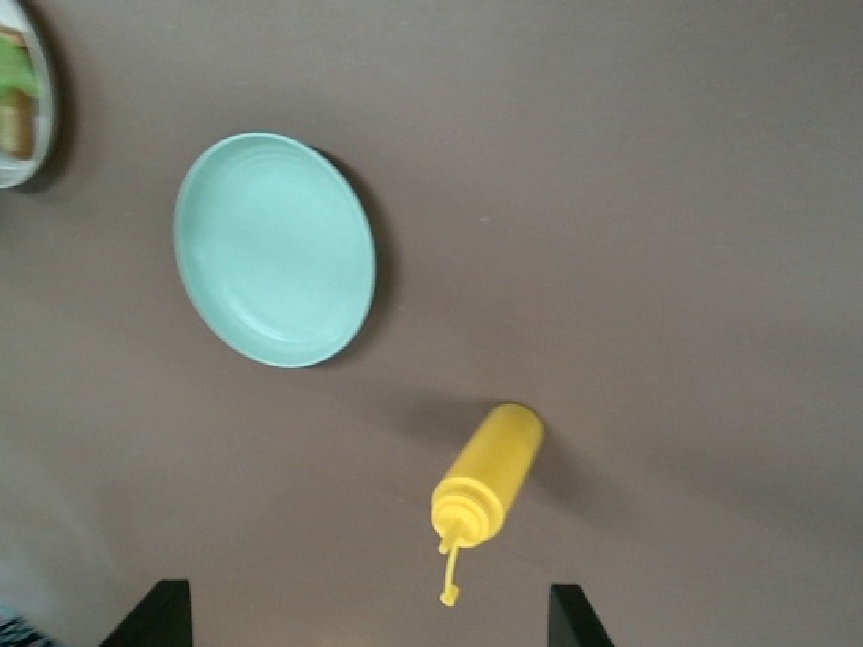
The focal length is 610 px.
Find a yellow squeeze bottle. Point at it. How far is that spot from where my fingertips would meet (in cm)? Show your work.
Where the fingertips would meet: pixel (375, 597), depth ≈ 16.4 cm
Yellow squeeze bottle: pixel (477, 491), depth ≈ 38.0 cm
Ahead = object depth - fingertip depth = 38.0 - 16.4 = 21.6 cm
Right of the fingertips ≈ 4.9 cm
Down from the fingertips ≈ 1.3 cm
Straight-line distance = √(ahead² + right² + down²) = √(21.6² + 4.9² + 1.3²) = 22.2 cm
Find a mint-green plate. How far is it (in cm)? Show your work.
Pixel: (273, 239)
Opposite edges: (236, 136), (312, 364)
Apparent size = √((312 - 236)² + (364 - 136)²) = 240 px
Physical size ≈ 19.7 cm
Depth = focal length × physical size / apparent size = 610 × 19.7 / 240 = 50.1 cm
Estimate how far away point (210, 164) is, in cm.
51.3
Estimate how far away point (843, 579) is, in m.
0.45
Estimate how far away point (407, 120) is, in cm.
45.8
